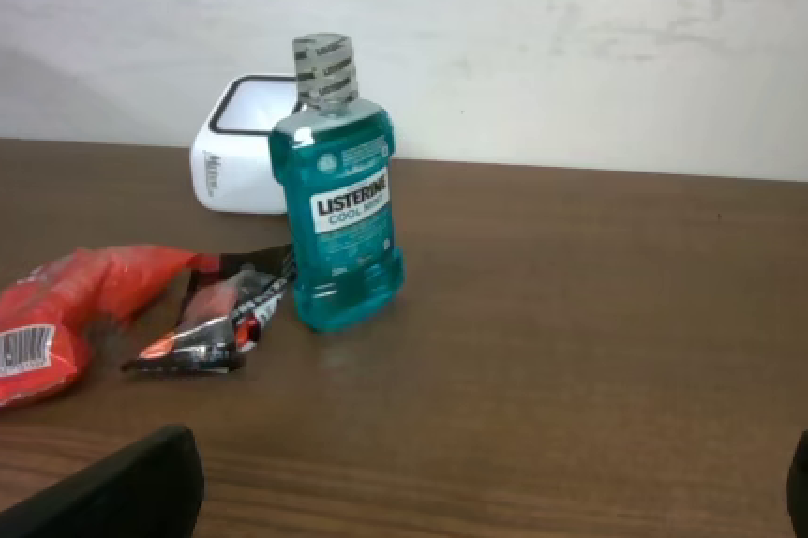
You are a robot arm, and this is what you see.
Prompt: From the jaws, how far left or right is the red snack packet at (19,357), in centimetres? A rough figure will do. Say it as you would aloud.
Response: left by twenty-three centimetres

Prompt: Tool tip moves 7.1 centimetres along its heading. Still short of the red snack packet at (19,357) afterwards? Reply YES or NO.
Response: YES

